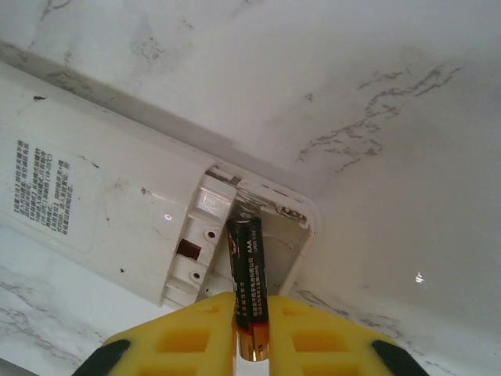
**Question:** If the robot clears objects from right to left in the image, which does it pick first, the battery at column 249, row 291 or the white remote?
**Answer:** The battery

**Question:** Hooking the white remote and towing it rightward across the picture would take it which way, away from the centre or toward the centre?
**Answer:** Toward the centre

